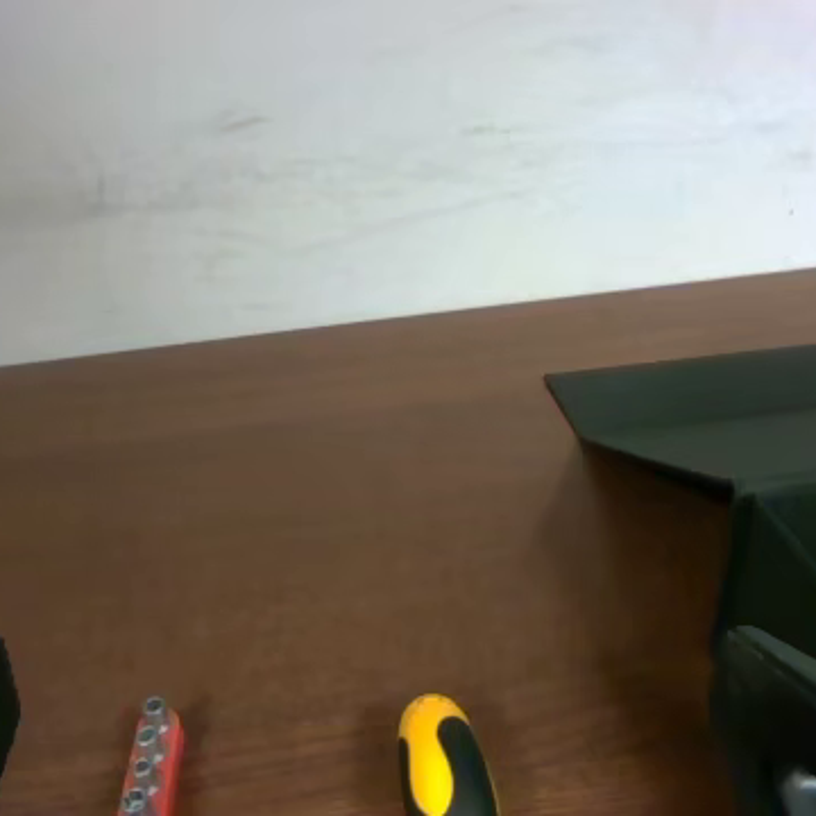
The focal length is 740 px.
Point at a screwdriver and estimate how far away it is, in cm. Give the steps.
Position in the image: (447, 783)
Opposite edges: (400, 760), (481, 753)
Size in pixels = sqrt((481 - 400)^2 + (760 - 753)^2) = 81 px
Real size: about 2.7 cm
Distance from the camera = focal length * real size / size in pixels = 740 * 2.7 / 81 = 24.7 cm
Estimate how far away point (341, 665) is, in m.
0.32
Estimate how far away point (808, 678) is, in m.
0.08
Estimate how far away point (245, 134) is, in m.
0.56
